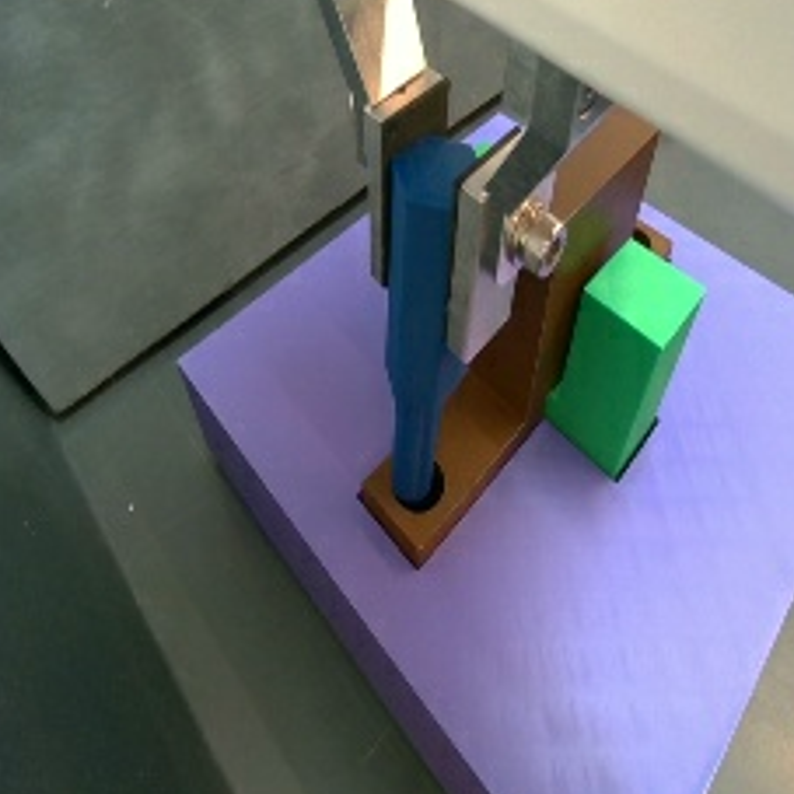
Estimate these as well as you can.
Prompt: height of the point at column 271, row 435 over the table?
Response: 5.3 cm.

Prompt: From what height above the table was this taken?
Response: 23.1 cm.

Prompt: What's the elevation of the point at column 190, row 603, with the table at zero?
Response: 0.0 cm.

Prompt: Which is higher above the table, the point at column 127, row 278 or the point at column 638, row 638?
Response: The point at column 638, row 638.

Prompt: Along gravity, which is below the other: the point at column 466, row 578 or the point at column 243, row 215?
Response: The point at column 243, row 215.

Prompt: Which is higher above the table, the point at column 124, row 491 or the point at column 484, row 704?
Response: The point at column 484, row 704.

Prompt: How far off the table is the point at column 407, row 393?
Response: 10.6 cm.

